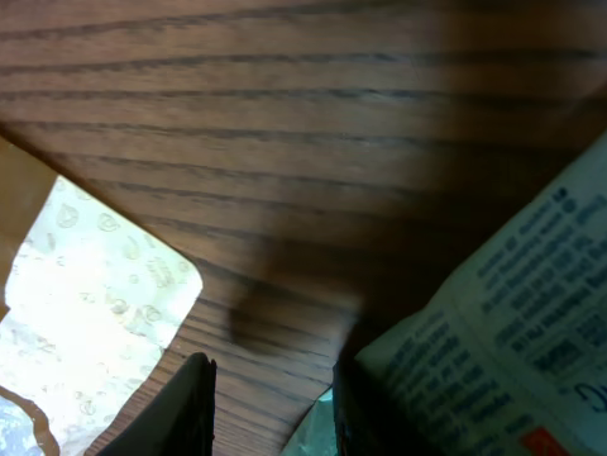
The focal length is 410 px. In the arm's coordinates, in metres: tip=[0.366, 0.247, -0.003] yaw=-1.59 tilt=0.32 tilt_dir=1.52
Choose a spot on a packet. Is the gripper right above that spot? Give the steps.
Packet: pixel (39, 297)
Where the gripper would land: (291, 359)
Gap right in the image ≈ -0.071 m
Gap up in the image ≈ 0.007 m
Image right, in the arm's axes = (cos(yaw), sin(yaw)) = (cos(-1.59), sin(-1.59)) = (-0.019, -1.000)
Image up, in the arm's axes = (-sin(yaw), cos(yaw)) = (1.000, -0.019)
Move = gap right × image right + gap up × image up = -0.071 × (-0.019, -1.000) + 0.007 × (1.000, -0.019) = (0.008, 0.071) m
New position = tip + move = (0.366, 0.247) + (0.008, 0.071) = (0.374, 0.318) m
Distance to move = √(0.008² + 0.071²) = 0.071 m
Lined up (within 0.02 m)? 0.071 ≥ 0.02, so no
